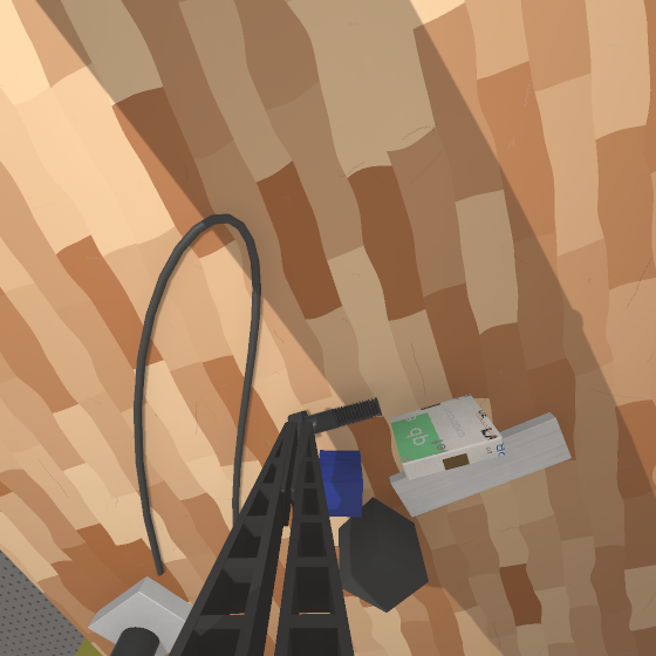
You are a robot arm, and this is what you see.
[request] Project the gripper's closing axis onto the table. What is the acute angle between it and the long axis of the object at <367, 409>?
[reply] 18 deg
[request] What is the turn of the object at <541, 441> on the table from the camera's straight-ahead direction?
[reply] 56 deg
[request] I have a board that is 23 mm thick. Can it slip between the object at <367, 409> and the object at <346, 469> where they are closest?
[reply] No
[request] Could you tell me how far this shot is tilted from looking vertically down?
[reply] 19 deg
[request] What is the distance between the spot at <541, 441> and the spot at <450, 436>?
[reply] 75 mm
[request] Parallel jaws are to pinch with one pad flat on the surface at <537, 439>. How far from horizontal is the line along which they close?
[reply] 90 deg
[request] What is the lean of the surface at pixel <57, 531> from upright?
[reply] 90 deg
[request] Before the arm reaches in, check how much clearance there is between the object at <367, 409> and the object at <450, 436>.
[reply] 11 mm
